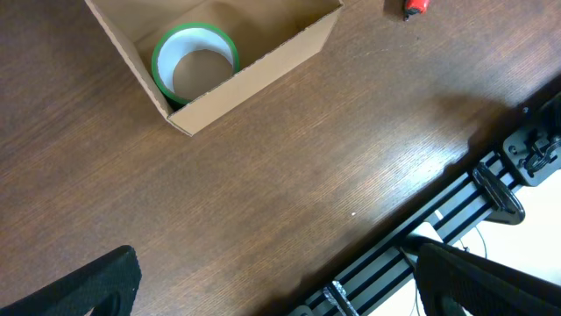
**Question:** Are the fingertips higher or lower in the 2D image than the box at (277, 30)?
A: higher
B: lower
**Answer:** B

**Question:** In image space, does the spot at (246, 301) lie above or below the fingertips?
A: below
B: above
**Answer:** A

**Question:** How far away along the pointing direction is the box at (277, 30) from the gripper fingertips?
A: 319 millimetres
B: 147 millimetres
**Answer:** A

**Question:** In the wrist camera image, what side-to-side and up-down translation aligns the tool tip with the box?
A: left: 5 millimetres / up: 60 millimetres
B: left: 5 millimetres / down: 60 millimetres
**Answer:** A

